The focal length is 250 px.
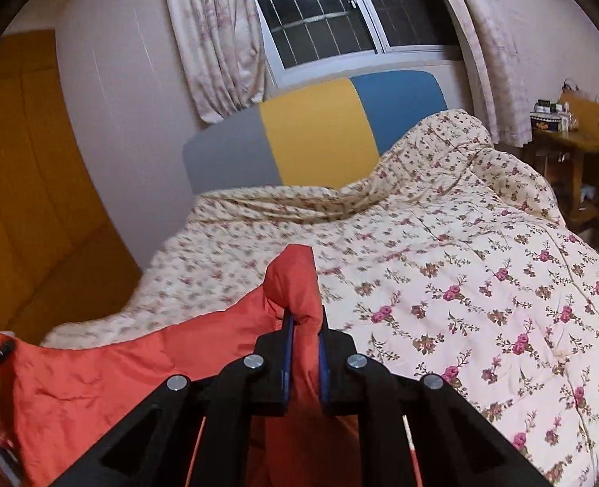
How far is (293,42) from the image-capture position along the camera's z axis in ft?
3.511

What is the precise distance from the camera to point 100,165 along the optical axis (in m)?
1.226

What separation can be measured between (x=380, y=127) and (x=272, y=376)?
95.3 centimetres

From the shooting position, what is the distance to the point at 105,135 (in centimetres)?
112.4

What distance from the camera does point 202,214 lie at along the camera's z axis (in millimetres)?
953

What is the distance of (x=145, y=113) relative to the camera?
42.37 inches

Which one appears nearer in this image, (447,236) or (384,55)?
(447,236)

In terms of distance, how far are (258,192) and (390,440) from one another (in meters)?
0.902

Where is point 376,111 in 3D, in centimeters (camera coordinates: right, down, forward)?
(29.0, -50.3, 82.0)

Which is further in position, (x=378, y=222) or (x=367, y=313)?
(x=378, y=222)

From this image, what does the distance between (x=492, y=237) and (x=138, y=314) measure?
2.362 ft

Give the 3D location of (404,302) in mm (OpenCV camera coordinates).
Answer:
(134, 75, 289)

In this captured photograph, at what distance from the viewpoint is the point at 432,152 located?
800 mm

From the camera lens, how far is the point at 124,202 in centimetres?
136.7

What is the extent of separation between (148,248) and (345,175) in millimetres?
1435

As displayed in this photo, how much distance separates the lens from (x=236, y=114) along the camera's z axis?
919mm

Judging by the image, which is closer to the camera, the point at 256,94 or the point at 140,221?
the point at 256,94

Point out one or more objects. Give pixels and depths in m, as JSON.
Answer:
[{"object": "floral quilt", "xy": [483, 265], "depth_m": 0.285}]
